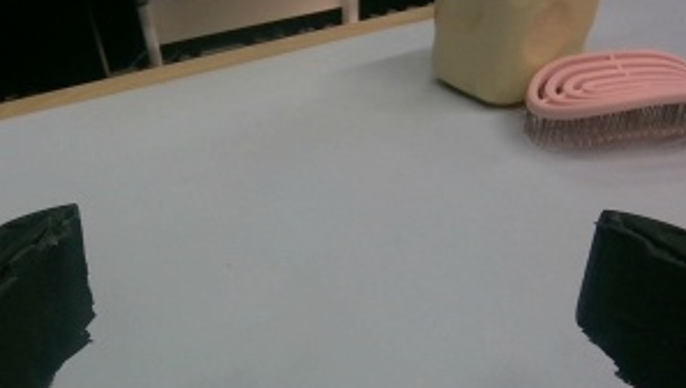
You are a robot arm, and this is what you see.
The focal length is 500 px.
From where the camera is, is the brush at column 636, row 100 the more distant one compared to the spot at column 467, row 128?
no

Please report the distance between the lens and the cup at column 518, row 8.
31.4 cm

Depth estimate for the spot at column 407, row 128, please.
33.9 cm

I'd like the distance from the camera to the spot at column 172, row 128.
34.7 cm

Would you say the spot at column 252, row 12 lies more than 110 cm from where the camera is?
yes

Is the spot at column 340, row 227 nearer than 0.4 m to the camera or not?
yes

